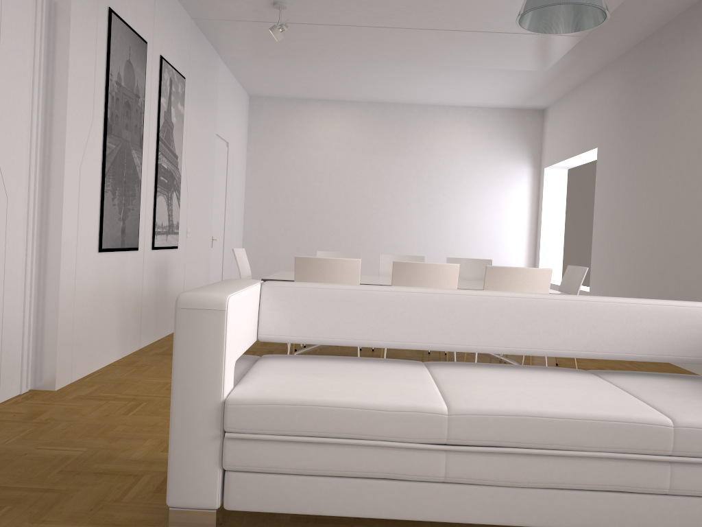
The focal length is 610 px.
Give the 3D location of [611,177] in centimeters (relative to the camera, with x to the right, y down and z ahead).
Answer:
(327, -92, 763)

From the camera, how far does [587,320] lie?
2650 mm

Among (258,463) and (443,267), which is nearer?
(258,463)

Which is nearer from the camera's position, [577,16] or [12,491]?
[12,491]

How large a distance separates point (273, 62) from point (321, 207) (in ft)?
9.68

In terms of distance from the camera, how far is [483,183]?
10.7 meters

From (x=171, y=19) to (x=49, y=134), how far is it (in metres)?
2.43

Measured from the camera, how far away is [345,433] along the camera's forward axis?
6.66 ft

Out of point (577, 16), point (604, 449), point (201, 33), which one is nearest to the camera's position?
point (604, 449)

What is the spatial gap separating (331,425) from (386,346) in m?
0.68

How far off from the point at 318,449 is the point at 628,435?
3.38 feet

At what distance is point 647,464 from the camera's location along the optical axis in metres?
2.03

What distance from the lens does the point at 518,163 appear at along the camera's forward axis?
35.1 feet

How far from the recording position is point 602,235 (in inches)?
307

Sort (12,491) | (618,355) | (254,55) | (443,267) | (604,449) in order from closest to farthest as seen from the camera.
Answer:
(604,449)
(12,491)
(618,355)
(443,267)
(254,55)

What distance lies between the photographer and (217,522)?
87.8 inches

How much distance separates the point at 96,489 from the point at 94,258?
2271 millimetres

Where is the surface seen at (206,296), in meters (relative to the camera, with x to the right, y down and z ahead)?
(-0.49, 0.15, 2.06)

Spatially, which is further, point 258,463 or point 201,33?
point 201,33

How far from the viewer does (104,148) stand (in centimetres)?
444

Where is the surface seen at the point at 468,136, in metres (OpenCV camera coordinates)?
(2.07, -2.01, 10.68)

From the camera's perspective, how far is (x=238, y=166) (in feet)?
33.2

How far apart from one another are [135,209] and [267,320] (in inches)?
114
